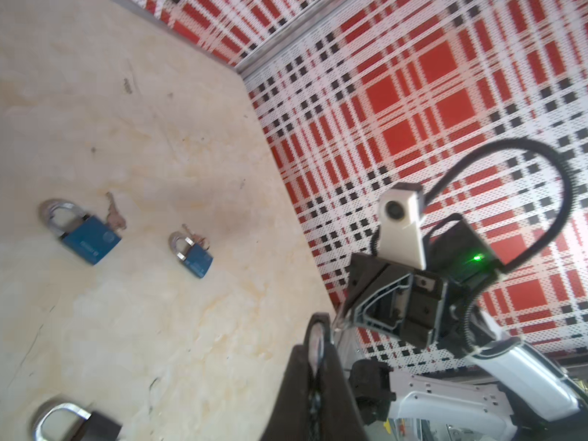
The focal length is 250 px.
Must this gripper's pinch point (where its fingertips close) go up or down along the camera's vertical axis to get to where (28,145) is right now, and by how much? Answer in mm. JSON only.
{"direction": "up", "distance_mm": 118}

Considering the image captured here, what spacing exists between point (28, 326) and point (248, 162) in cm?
44.0

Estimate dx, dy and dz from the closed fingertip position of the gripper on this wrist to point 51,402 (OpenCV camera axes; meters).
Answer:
(-0.199, 0.086, 0.122)

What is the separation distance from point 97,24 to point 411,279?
0.520 meters

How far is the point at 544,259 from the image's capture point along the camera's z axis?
560 millimetres

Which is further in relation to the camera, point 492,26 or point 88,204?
point 492,26

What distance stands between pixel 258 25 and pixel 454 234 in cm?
66.2

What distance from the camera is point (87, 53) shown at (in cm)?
34.6

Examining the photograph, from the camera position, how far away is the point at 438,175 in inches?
24.34

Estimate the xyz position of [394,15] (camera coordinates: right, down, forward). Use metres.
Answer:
(0.251, -0.477, 0.594)

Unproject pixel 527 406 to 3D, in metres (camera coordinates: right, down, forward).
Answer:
(0.351, 0.262, 0.347)

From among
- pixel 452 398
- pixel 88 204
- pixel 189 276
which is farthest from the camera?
pixel 452 398

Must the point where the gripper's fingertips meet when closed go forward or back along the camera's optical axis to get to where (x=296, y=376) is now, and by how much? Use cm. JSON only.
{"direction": "back", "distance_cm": 1.8}

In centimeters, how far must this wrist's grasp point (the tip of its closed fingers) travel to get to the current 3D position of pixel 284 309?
44.0

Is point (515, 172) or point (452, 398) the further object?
point (515, 172)

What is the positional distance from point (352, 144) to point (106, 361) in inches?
25.43

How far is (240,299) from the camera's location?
16.68 inches

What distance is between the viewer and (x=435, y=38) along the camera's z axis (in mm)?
569

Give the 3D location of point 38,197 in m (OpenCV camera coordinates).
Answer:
(-0.238, -0.021, 0.253)

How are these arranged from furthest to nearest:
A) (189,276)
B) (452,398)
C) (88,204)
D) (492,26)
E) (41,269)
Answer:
1. (492,26)
2. (452,398)
3. (189,276)
4. (88,204)
5. (41,269)

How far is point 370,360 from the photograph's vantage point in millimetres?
468

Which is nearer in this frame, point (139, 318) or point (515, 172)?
point (139, 318)

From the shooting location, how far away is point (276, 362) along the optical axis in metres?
0.445

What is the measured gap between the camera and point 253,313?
1.433 feet

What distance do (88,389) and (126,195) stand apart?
0.191m

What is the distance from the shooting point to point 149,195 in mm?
350

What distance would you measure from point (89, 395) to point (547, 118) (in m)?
0.877
